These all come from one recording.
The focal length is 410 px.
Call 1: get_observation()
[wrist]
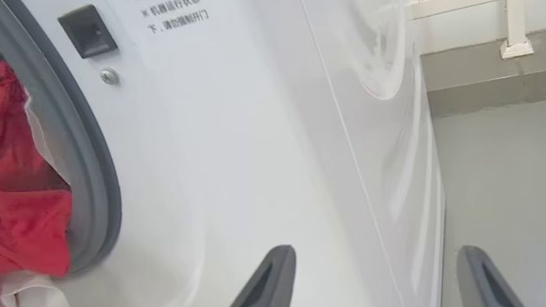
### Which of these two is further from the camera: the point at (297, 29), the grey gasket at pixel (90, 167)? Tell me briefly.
The grey gasket at pixel (90, 167) lies farther out.

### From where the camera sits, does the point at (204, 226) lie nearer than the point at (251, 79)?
no

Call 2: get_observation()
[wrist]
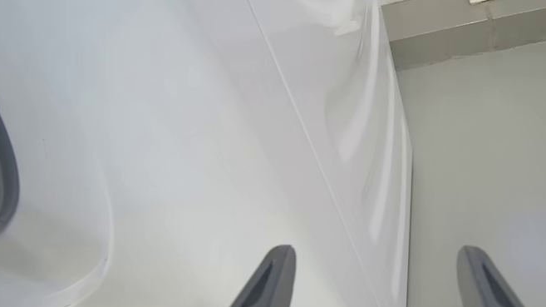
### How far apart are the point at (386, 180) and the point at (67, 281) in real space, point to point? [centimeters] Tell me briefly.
Close to 28.9 cm.

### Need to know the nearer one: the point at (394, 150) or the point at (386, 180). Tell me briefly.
Pretty sure it's the point at (386, 180).

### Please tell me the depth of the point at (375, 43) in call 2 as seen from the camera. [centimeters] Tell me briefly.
Around 44.3 cm.

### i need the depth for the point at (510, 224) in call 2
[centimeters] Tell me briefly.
Depth: 45.7 cm.

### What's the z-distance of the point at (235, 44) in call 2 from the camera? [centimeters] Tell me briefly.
I'd say 17.2 cm.

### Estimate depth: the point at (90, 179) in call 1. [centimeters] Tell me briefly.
Looks like 27.7 cm.

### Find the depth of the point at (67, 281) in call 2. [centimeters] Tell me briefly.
It's roughly 32.8 cm from the lens.

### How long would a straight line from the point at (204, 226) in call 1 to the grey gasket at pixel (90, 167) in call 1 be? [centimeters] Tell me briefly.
Looks like 8.2 cm.

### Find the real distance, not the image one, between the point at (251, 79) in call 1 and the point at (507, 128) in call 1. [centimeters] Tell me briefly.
About 73.4 cm apart.

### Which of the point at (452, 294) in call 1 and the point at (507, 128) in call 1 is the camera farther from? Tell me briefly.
It's the point at (507, 128) in call 1.

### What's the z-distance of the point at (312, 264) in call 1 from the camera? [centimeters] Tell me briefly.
The camera is 22.8 cm from the point at (312, 264) in call 1.

